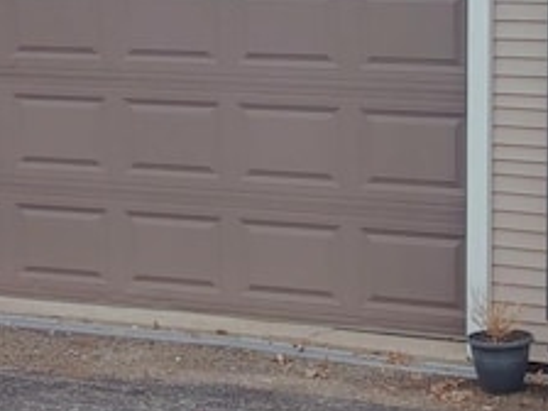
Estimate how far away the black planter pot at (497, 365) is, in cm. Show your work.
Endpoints: (512, 329), (512, 393)
Actual size ~ 26.1 cm
Apparent size = 393 - 329 = 64 px
Focal length ~ 1660 px
Distance from the camera = focal length * actual size / apparent size = 1660 * 26.1 / 64 = 677.0 cm
